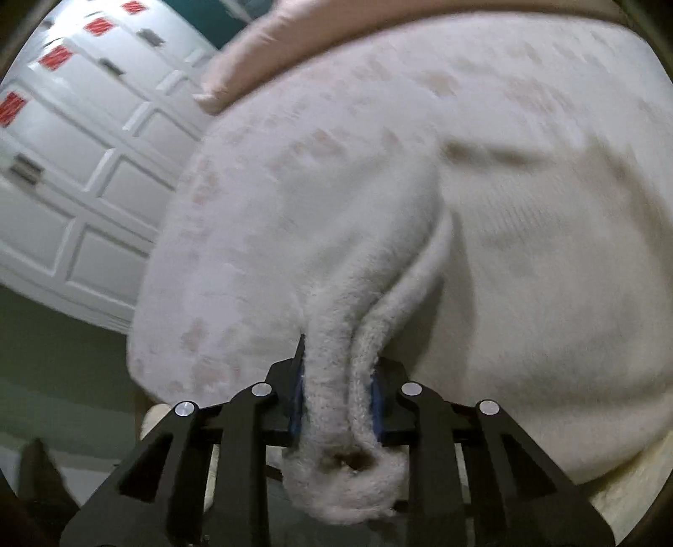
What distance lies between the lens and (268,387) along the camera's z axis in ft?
0.26

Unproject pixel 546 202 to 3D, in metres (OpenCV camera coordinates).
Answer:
(0.179, -0.062, 0.161)

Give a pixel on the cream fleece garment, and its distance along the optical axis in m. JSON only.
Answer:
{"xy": [345, 378], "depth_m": 0.091}

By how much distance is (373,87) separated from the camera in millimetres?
343

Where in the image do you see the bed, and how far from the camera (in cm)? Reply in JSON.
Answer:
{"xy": [252, 202], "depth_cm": 36.5}

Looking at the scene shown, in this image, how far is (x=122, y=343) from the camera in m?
0.85

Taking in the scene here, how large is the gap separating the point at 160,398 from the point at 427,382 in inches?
16.13

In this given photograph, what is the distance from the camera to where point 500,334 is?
15.2 cm

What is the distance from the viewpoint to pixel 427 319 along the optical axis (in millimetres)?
184

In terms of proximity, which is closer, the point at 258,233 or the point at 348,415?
the point at 348,415

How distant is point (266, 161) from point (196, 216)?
0.610 ft

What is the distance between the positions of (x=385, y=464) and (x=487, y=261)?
160 mm

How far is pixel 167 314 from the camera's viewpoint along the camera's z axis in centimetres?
37.7

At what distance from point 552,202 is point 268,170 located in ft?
1.26

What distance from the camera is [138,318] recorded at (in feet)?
1.50

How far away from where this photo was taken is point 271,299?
0.27 m

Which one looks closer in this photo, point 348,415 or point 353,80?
point 348,415

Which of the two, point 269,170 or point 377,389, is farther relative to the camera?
point 269,170

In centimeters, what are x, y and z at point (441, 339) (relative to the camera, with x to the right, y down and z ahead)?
(7.6, 4.7, 17.3)
